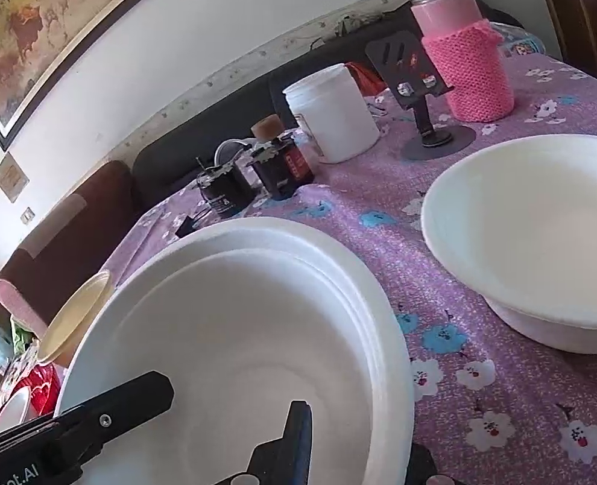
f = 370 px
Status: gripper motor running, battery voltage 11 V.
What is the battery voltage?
11 V
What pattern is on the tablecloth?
It has white and blue flowers on a purple background.
From the camera, how far is the surface at (148,160) (centimetres)?
173
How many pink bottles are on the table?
One
Of the surface at (273,105) and the phone stand located at (419,99), which lies nearer to the camera?
phone stand located at (419,99)
Which sits closer to the camera, the surface at (289,70) or the pink flask located at (462,57), in this frame?
pink flask located at (462,57)
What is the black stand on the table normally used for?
Holding up a phone
